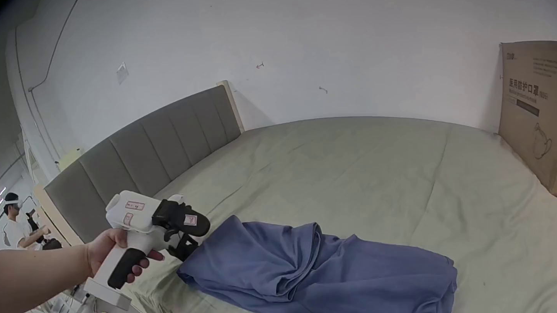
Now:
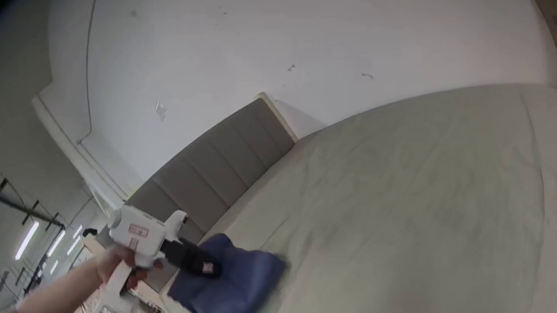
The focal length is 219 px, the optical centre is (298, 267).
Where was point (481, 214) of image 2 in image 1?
[381, 203]
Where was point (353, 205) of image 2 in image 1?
[290, 189]
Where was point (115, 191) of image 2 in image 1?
[49, 151]
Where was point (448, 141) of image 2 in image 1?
[372, 155]
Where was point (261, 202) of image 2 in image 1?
[207, 179]
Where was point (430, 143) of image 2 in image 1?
[358, 155]
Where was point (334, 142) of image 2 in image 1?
[279, 140]
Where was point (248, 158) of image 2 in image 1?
[198, 138]
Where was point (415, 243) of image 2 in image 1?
[332, 215]
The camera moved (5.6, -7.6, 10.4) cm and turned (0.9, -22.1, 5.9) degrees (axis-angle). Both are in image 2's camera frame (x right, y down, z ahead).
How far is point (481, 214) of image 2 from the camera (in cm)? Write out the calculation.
Same point in image 1: (381, 203)
Lens distortion: too large to triangulate
Estimated depth: about 21.3 cm
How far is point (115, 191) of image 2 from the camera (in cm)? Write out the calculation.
Same point in image 1: (49, 151)
Lens distortion: too large to triangulate
Estimated depth: about 318.6 cm
